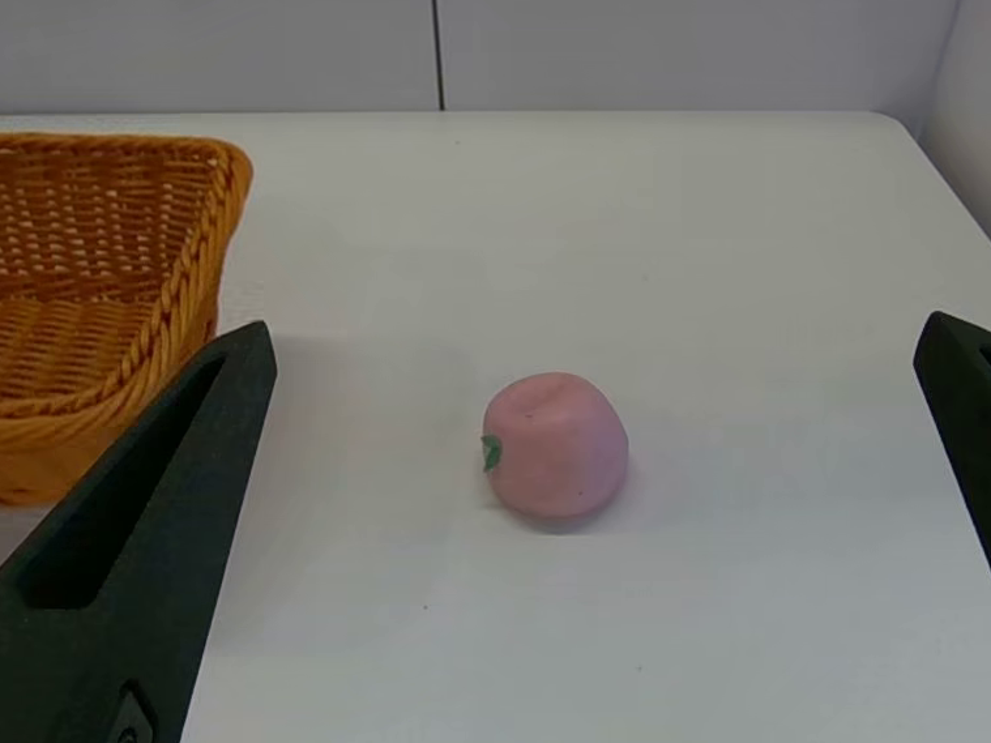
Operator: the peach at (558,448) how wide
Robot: 58 millimeters
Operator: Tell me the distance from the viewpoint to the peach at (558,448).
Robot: 327 millimeters
